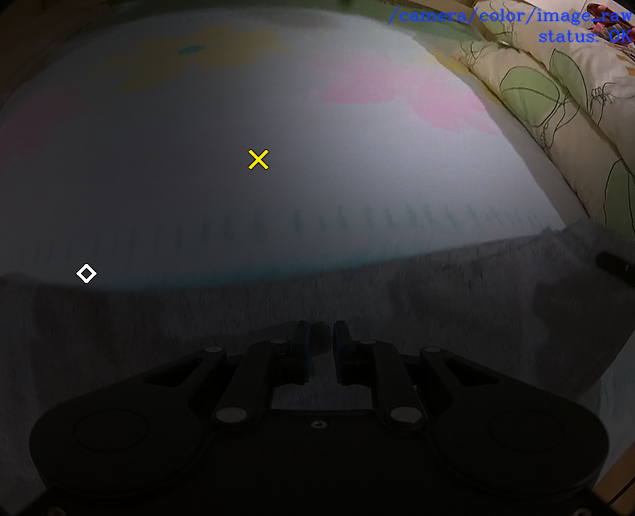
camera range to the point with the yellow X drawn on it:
0.217m
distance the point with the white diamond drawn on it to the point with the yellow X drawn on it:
0.157m
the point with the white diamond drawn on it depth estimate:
0.156m
